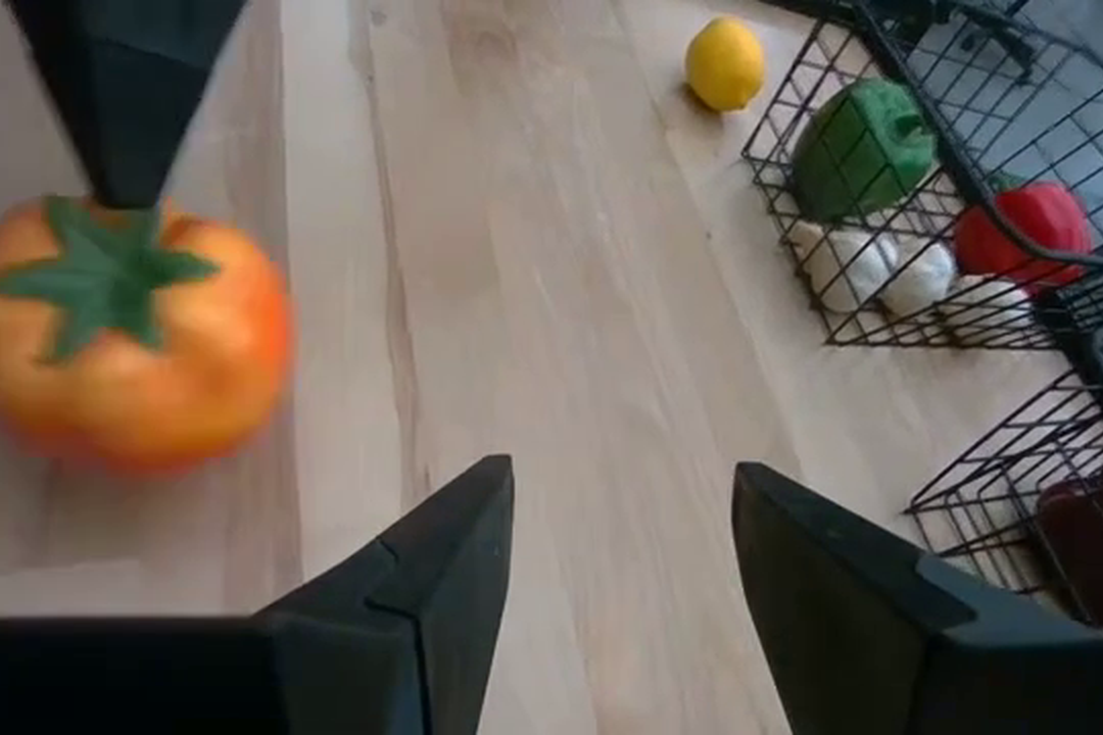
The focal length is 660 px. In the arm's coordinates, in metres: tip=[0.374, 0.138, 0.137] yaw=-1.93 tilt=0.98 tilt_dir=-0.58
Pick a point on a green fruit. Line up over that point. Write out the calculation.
Green fruit: at (865, 150)
Spot straight below the gripper: (465, 655)
Gap right in the picture ≈ 0.213 m
Gap up in the picture ≈ 0.294 m
Picture right, in the arm's axes = (cos(yaw), sin(yaw)) = (cos(-1.93), sin(-1.93)) = (-0.352, -0.936)
Picture up, in the arm's axes = (-sin(yaw), cos(yaw)) = (0.936, -0.352)
Move = gap right · picture right + gap up · picture up = 0.213 · (-0.352, -0.936) + 0.294 · (0.936, -0.352) = (0.200, -0.303) m
New position = tip + move = (0.374, 0.138) + (0.200, -0.303) = (0.574, -0.165) m
Length of the move = √(0.200² + (-0.303)²) = 0.363 m
Lined up already (within 0.02 m)? 0.363 ≥ 0.02, so no
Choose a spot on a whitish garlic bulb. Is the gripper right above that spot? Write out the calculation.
Whitish garlic bulb: at (916, 288)
Spot straight below the gripper: (465, 655)
Gap right in the picture ≈ 0.248 m
Gap up in the picture ≈ 0.214 m
Picture right, in the arm's axes = (cos(yaw), sin(yaw)) = (cos(-1.93), sin(-1.93)) = (-0.352, -0.936)
Picture up, in the arm's axes = (-sin(yaw), cos(yaw)) = (0.936, -0.352)
Move = gap right · picture right + gap up · picture up = 0.248 · (-0.352, -0.936) + 0.214 · (0.936, -0.352) = (0.113, -0.307) m
New position = tip + move = (0.374, 0.138) + (0.113, -0.307) = (0.487, -0.169) m
Length of the move = √(0.113² + (-0.307)²) = 0.327 m
Lined up (within 0.02 m)? 0.327 ≥ 0.02, so no
